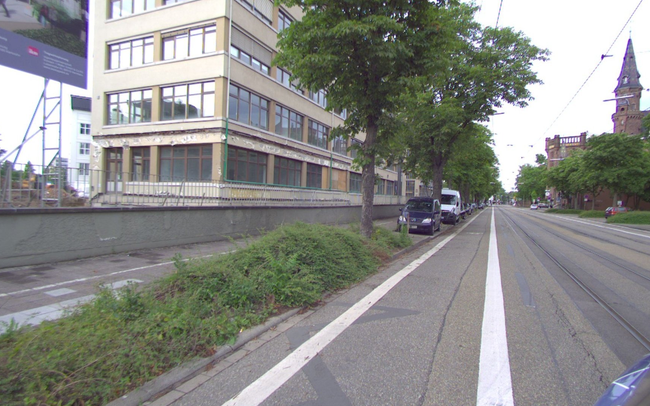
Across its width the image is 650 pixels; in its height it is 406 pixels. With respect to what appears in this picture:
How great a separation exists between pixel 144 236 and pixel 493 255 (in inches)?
358

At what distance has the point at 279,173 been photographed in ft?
120

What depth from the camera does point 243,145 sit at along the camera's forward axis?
26531 millimetres

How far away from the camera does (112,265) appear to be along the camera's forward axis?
6.84 meters

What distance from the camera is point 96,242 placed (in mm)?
7582

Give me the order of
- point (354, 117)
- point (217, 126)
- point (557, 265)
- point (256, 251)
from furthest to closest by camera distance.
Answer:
1. point (217, 126)
2. point (354, 117)
3. point (557, 265)
4. point (256, 251)

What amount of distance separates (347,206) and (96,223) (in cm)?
1417

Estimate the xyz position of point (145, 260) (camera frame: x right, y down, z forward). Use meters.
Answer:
(-3.58, 1.11, 7.47)

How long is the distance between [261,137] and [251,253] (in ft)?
76.8

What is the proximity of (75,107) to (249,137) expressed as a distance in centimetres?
6747

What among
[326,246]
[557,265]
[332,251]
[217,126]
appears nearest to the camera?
[326,246]

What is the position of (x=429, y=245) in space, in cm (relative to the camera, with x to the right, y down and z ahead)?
(372, 144, 1331)

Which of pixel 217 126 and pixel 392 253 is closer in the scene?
pixel 392 253

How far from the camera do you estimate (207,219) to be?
10538 mm

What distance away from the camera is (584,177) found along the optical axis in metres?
49.8

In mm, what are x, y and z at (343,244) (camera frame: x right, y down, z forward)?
(396, 832, 7809)

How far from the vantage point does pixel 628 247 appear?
13293 millimetres

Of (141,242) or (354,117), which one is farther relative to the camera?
(354,117)

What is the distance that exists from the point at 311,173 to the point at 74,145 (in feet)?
199

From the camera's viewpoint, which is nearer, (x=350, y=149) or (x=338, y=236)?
(x=338, y=236)

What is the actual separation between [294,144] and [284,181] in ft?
14.3

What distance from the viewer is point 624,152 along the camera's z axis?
45.2 meters

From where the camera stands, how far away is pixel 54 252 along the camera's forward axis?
690 centimetres
